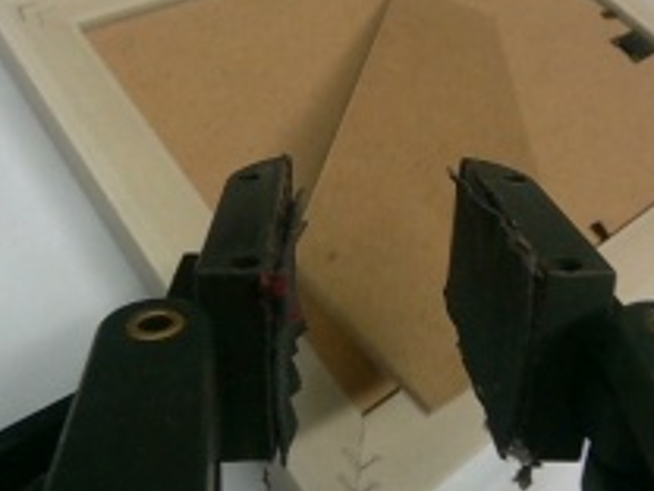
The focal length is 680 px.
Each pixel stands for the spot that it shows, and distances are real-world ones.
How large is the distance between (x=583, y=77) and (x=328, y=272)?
17.1 centimetres

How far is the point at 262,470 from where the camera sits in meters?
0.173

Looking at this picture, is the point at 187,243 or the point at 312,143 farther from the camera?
the point at 312,143

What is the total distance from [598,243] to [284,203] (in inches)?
5.98

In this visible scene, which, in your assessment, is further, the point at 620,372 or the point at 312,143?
the point at 312,143

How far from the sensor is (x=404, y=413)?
0.170 metres

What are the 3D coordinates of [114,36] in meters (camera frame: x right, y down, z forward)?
(-0.072, -0.071, 0.224)

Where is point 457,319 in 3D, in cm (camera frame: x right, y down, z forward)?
(2.1, 1.2, 11.0)

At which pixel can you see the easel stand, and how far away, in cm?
(416, 177), 16.7 cm

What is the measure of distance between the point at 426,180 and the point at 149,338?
0.358ft

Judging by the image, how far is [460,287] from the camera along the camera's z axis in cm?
10.8

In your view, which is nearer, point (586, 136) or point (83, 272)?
point (83, 272)

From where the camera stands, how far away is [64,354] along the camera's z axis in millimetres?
180

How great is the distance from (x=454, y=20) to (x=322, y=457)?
0.165 m

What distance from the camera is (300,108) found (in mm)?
223

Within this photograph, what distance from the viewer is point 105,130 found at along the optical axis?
199mm

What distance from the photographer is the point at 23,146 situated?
210 millimetres

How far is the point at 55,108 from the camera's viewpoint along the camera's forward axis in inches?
7.83
